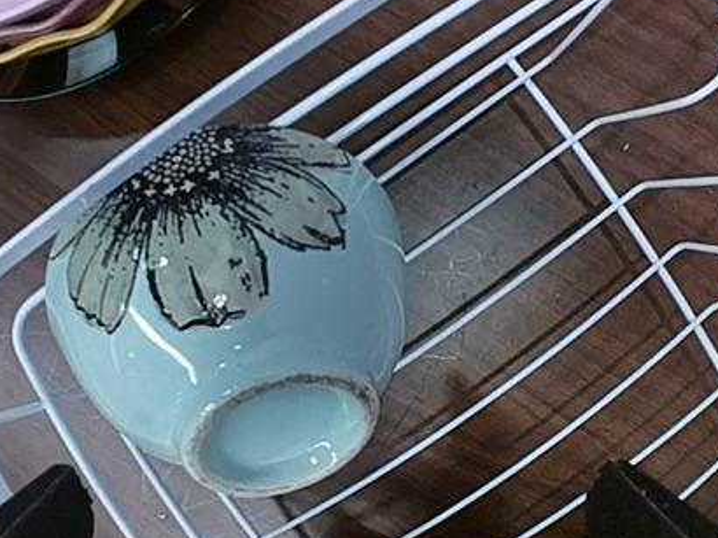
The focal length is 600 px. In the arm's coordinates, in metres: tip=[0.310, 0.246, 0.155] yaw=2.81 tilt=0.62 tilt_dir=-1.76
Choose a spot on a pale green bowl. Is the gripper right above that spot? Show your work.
Pale green bowl: pixel (233, 284)
Spot straight below the gripper: (361, 440)
Offset right in the picture ≈ -0.028 m
Offset up in the picture ≈ 0.041 m
Picture right, in the arm's axes = (cos(yaw), sin(yaw)) = (cos(2.81), sin(2.81)) = (-0.946, 0.326)
Picture up, in the arm's axes = (-sin(yaw), cos(yaw)) = (-0.326, -0.946)
Move = offset right · picture right + offset up · picture up = -0.028 · (-0.946, 0.326) + 0.041 · (-0.326, -0.946) = (0.013, -0.048) m
Target = tip + move = (0.310, 0.246) + (0.013, -0.048) = (0.323, 0.198) m
Distance to move = √(0.013² + (-0.048)²) = 0.050 m
Lined up (within 0.02 m)? 0.050 ≥ 0.02, so no
